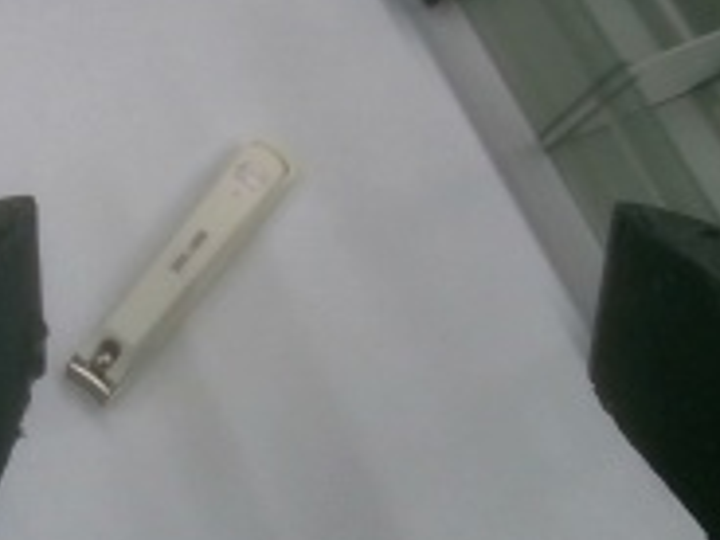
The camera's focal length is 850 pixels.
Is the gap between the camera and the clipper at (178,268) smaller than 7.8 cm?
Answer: Nope.
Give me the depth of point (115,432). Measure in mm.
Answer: 175
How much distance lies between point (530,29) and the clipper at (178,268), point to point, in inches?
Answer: 4.0
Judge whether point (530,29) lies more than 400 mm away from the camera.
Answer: Nope.
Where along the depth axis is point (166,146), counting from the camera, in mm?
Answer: 194
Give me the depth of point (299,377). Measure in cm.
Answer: 19.0
